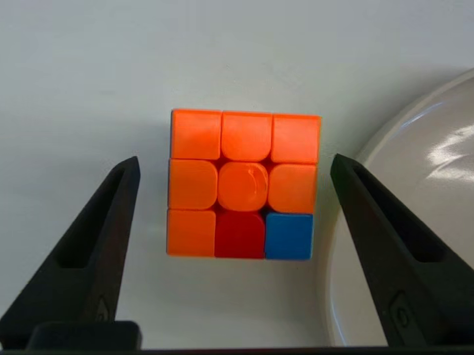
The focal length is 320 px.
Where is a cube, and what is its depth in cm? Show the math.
Position in the image: (242, 185)
Edges: (168, 181), (315, 189)
Size in pixels = sqrt((315 - 168)^2 + (189 - 181)^2) = 147 px
Actual size: about 5.7 cm
Distance = focal length * actual size / size in pixels = 320 * 5.7 / 147 = 12.4 cm
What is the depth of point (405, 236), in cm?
8.7
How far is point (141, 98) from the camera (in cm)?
17.2
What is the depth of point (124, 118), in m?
0.172
